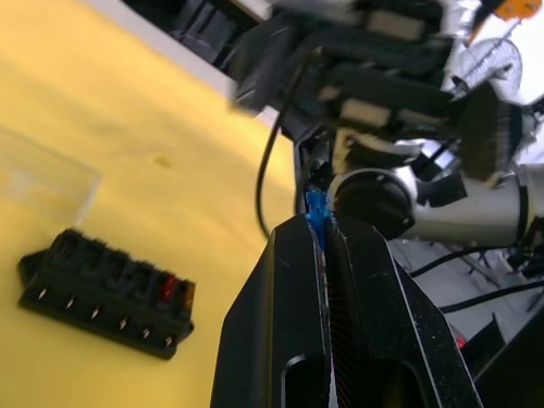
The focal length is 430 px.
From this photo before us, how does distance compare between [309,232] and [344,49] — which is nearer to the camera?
[309,232]

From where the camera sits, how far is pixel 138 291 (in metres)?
0.243

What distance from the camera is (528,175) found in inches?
13.60

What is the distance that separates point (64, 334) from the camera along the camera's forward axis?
23.3 cm

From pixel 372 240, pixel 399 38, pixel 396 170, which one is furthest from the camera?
pixel 396 170

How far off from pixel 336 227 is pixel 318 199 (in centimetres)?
1.7

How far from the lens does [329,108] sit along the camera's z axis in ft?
0.623

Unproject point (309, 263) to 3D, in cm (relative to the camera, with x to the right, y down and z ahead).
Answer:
(0.6, 1.0, 7.2)

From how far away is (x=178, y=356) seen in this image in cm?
26.6

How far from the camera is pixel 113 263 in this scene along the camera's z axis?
247mm

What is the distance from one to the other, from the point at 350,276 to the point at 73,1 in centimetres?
64.0

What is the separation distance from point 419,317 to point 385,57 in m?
0.128

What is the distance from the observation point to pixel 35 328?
0.226 m

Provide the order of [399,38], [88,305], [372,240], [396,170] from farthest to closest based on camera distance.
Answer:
[396,170]
[88,305]
[399,38]
[372,240]

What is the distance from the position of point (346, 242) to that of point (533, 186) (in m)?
0.326

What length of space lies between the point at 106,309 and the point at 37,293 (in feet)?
0.116

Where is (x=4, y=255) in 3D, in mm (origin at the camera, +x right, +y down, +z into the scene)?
(-153, 29, 245)

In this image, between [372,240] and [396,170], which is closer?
[372,240]

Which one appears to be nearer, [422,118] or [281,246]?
[281,246]

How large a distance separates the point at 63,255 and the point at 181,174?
188 mm

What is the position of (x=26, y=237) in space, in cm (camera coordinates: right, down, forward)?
(-15.0, 2.1, 26.1)

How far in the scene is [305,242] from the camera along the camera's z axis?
7.7 centimetres

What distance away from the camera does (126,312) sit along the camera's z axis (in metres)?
0.239
